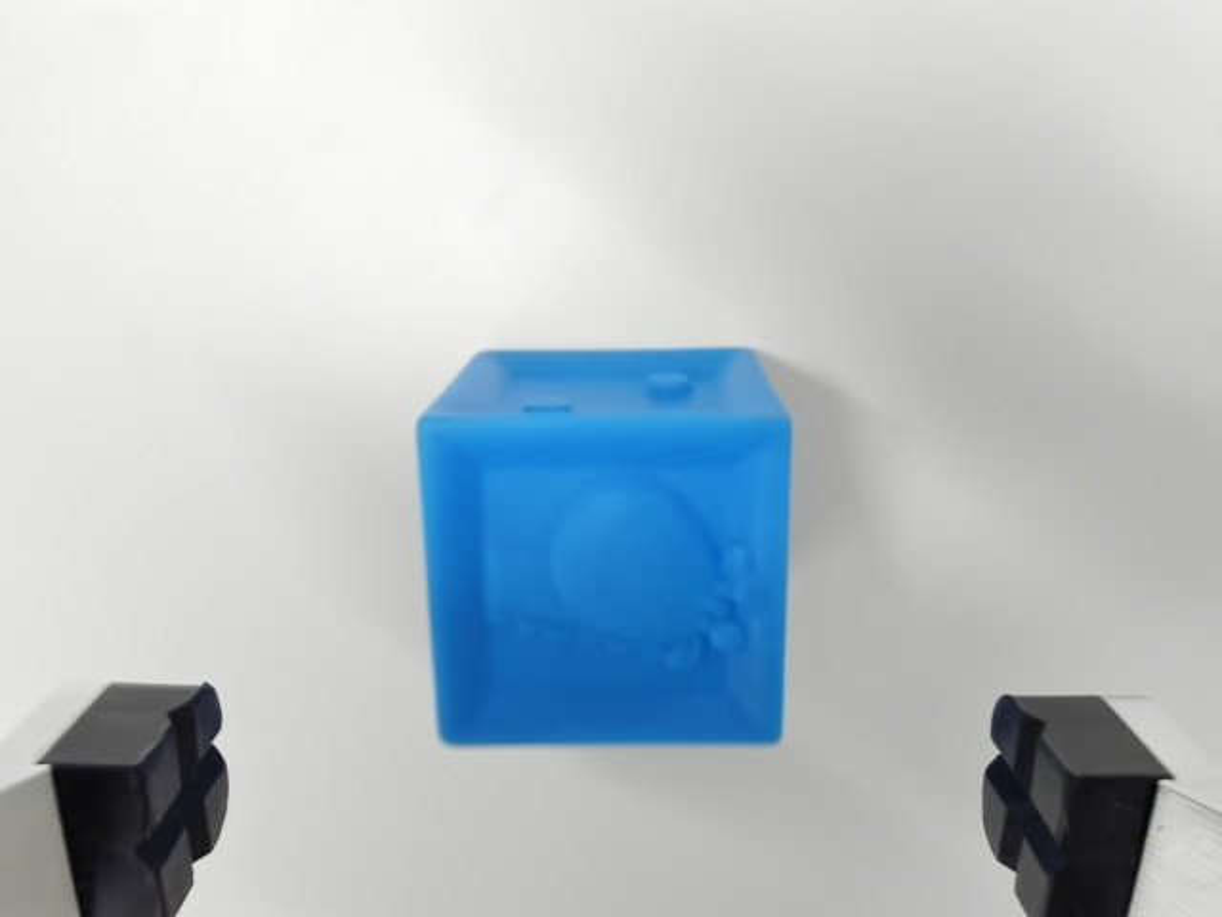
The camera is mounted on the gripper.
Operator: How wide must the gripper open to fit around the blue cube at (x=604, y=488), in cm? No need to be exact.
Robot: 5 cm.
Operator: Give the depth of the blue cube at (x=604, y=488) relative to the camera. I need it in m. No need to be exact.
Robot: 0.14 m.
